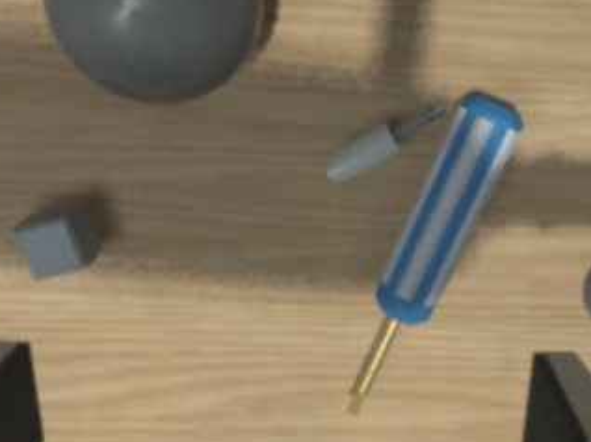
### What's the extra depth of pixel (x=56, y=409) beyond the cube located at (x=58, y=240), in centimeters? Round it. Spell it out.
Four centimetres

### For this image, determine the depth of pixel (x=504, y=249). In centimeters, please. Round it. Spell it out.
Twenty-five centimetres

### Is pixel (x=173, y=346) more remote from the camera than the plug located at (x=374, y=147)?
Yes

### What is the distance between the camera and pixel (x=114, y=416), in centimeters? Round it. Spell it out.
Twenty-seven centimetres

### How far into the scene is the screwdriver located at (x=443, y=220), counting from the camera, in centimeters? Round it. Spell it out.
Twenty-two centimetres

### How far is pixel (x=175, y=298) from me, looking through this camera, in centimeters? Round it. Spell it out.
Twenty-six centimetres

